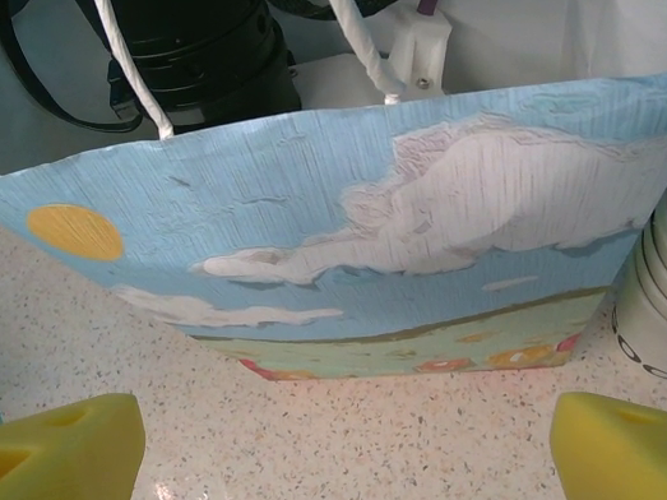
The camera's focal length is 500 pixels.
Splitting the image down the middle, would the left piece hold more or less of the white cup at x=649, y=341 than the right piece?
less
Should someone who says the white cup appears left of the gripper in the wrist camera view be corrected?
yes
